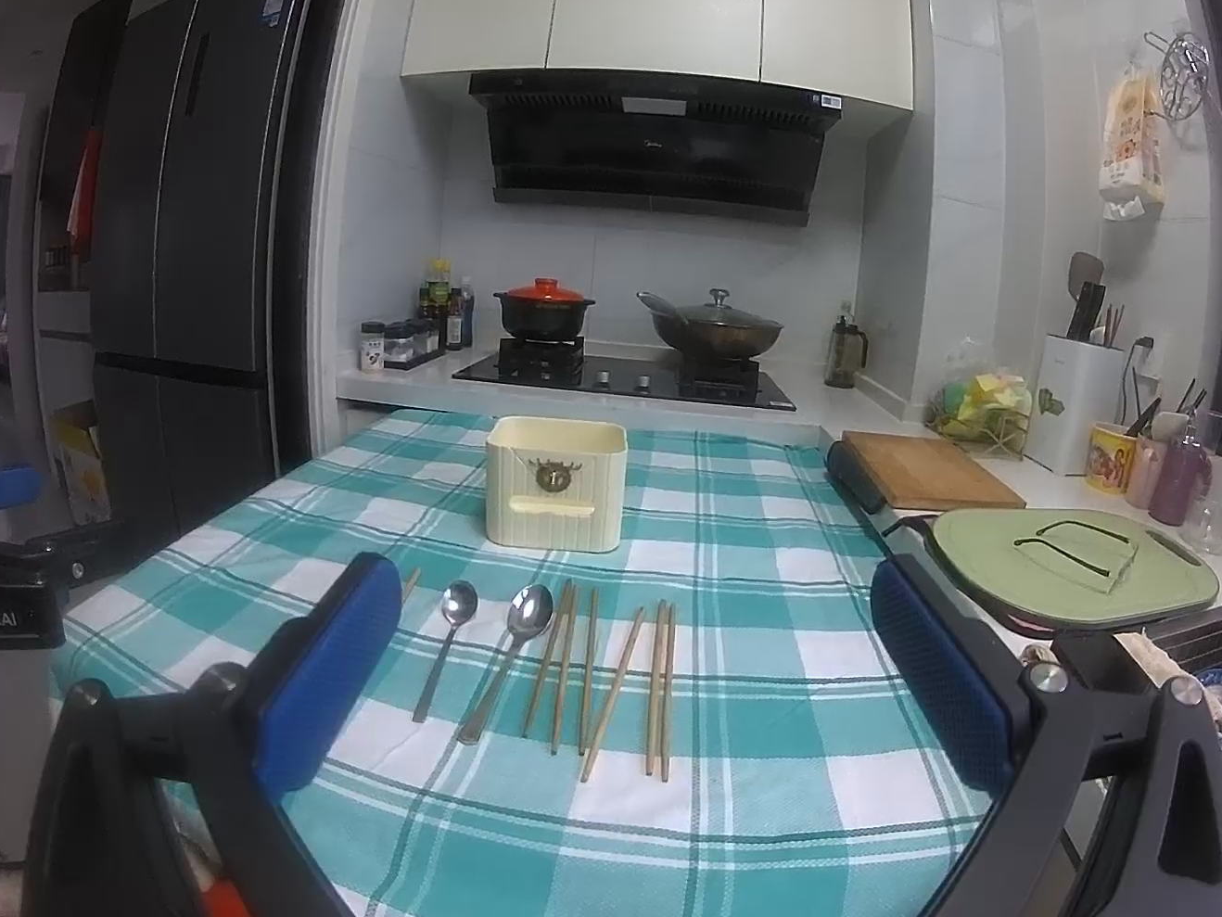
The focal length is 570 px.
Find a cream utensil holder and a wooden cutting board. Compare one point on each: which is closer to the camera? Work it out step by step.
Cream utensil holder: at (553, 471), depth ~ 61.3 cm
Wooden cutting board: at (919, 475), depth ~ 73.3 cm
Comparison: 61.3 < 73.3
Answer: cream utensil holder
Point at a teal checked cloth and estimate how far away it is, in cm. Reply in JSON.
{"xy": [810, 814], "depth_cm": 27.9}
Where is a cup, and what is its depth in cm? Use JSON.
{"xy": [1109, 450], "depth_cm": 72.2}
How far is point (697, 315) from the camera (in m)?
1.25
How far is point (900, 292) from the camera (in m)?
1.22
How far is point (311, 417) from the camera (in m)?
1.07
